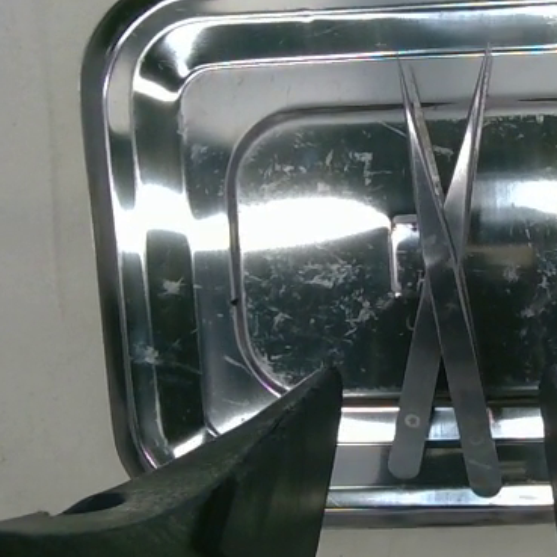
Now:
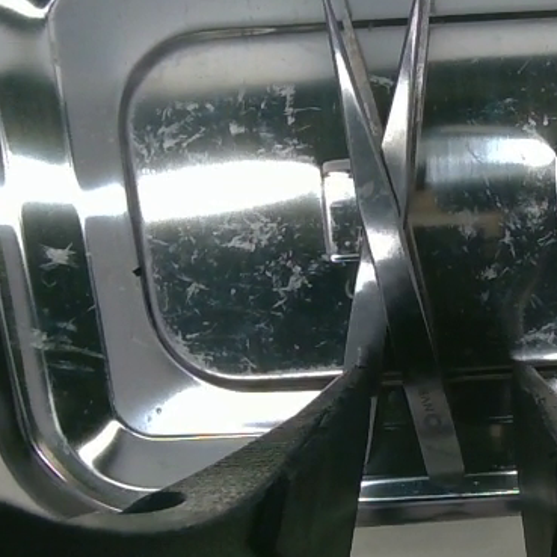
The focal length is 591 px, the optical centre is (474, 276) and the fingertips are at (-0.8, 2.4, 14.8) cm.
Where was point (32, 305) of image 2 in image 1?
[149, 327]
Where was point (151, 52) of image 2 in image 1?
[258, 125]
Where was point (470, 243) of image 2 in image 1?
[512, 286]
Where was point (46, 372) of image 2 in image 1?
[155, 383]
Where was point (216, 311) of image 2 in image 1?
[297, 337]
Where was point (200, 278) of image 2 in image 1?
[285, 309]
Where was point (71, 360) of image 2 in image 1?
[175, 374]
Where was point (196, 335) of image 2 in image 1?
[279, 357]
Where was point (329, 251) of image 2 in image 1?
[394, 289]
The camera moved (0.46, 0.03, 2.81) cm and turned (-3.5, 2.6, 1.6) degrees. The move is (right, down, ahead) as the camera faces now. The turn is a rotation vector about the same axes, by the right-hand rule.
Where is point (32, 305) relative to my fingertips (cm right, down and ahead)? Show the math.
Same point in image 1: (149, 327)
Lens distortion: small
With the camera's turn undone = (149, 327) rotated by (3.5, -2.6, -1.6) degrees = (116, 301)
Parallax in x = 116 − 32 = 84 px
Pixels from centre = 116 − 474 = -358 px
Depth = (focal length × move right − pixels from centre × move ahead) ÷ parallax = (591 × 0.46 − (-358) × 2.81) ÷ 84 = (271.86 − (-1005.98)) ÷ 84 = 1277.84 ÷ 84 = 15.2 cm
Right of the camera ≈ -11.6 cm
Down from the camera ≈ 0.8 cm
Offset = (right, down, depth) − fingertips = (-11.6, 0.8, 15.2) − (-0.8, 2.4, 14.8) = (-10.8, -1.6, 0.4) cm
If I closed now, would that point be between the fingertips? no
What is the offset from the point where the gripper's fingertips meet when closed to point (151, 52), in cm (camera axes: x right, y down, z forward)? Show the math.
Same point in image 1: (258, 125)
Lens distortion: small
With the camera's turn undone = (258, 125) rotated by (3.5, -2.6, -1.6) degrees = (218, 89)
Parallax in x = 218 − 151 = 67 px
Pixels from centre = 218 − 474 = -256 px
Depth = (focal length × move right − pixels from centre × move ahead) ÷ parallax = (591 × 0.46 − (-256) × 2.81) ÷ 67 = (271.86 − (-719.36)) ÷ 67 = 991.22 ÷ 67 = 14.8 cm
Right of the camera = (x − centre x) × depth ÷ focal length = (151 − 474) × 14.8 ÷ 591 = -8.1 cm
Down from the camera = (y − centre y) × depth ÷ focal length = (52 − 276) × 14.8 ÷ 591 = -5.6 cm
Offset = (right, down, depth) − fingertips = (-8.1, -5.6, 14.8) − (-0.8, 2.4, 14.8) = (-7.3, -8.0, 0.0) cm
If I closed now, would that point be between the fingertips? no
